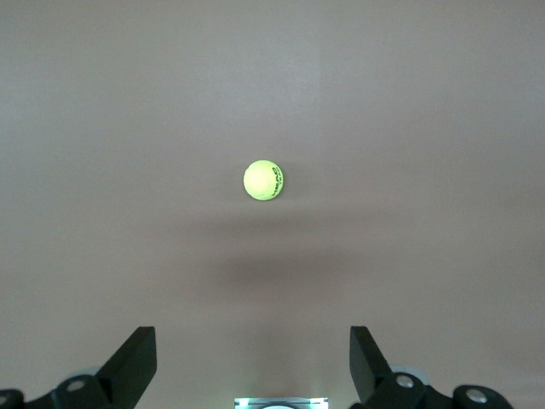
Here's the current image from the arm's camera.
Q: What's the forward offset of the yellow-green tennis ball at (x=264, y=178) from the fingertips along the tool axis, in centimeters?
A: About 37.3 centimeters.
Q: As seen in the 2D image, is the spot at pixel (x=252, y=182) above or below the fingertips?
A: Above.
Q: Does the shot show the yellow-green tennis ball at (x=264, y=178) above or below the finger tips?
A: Above.
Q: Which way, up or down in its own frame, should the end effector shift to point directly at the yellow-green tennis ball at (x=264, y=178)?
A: Up.
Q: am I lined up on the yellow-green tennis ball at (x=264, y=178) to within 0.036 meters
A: No.
